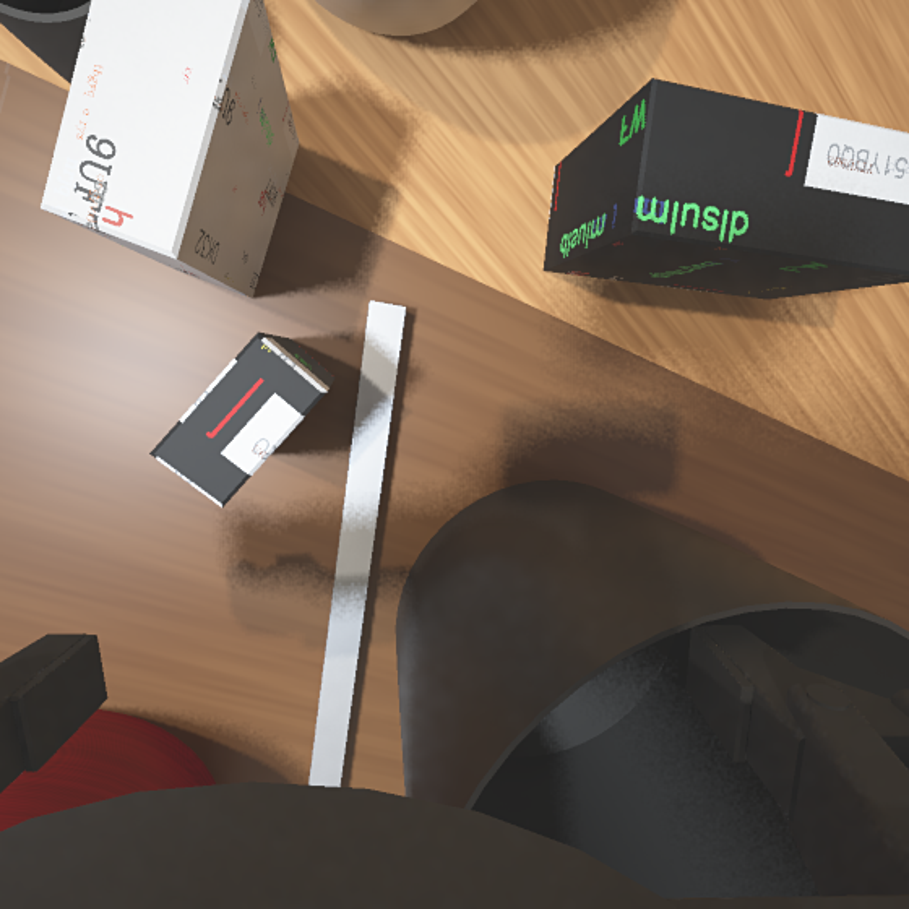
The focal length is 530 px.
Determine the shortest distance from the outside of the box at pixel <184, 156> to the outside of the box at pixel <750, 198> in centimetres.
7.4cm.

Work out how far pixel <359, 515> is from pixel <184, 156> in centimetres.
10.1cm.

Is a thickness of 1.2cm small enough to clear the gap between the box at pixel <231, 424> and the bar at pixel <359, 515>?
No.

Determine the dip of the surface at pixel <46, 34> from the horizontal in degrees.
90°.

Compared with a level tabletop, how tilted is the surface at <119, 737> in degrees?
84°.

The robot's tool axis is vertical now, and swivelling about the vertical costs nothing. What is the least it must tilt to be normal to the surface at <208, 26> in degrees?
0°.

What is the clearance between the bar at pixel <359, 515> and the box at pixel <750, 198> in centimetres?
4.6cm.

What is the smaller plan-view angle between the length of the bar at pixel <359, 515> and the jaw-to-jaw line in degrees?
80°.

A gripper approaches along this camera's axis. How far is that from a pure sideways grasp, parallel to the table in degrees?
74°.

